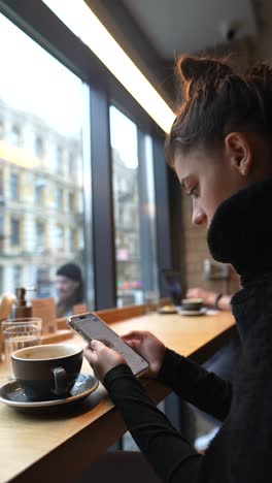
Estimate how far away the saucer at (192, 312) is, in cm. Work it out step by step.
Endpoints: (177, 313), (207, 311)
Real span: about 16.0 cm
Span in pixels = sqrt((207 - 177)^2 + (313 - 311)^2) = 30 px
Focal length: about 370 px
Depth = focal length * real span / span in pixels = 370 * 16.0 / 30 = 197.3 cm
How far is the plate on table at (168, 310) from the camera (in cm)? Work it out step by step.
Endpoints: (157, 310), (177, 310)
Real span: about 11.4 cm
Span in pixels = 177 - 157 = 20 px
Depth = focal length * real span / span in pixels = 370 * 11.4 / 20 = 210.9 cm
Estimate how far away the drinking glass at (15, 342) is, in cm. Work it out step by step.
Endpoints: (7, 319), (11, 379)
Real span: about 16.4 cm
Span in pixels = sqrt((11 - 7)^2 + (379 - 319)^2) = 60 px
Depth = focal length * real span / span in pixels = 370 * 16.4 / 60 = 101.1 cm
